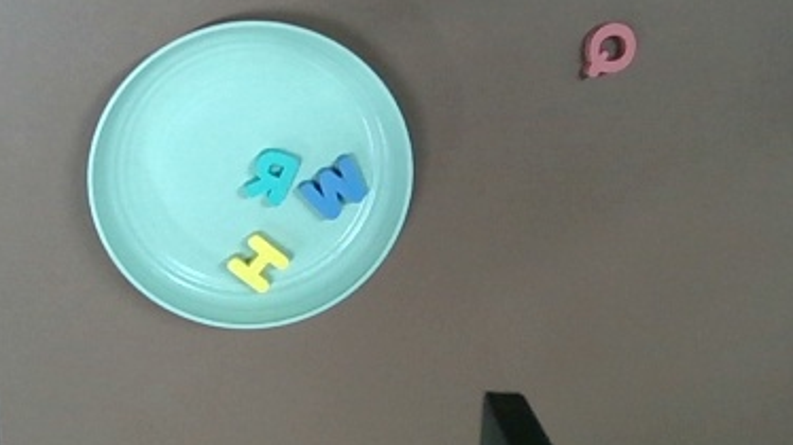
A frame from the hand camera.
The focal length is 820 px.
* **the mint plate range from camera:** 20 inches
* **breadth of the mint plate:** 8 inches
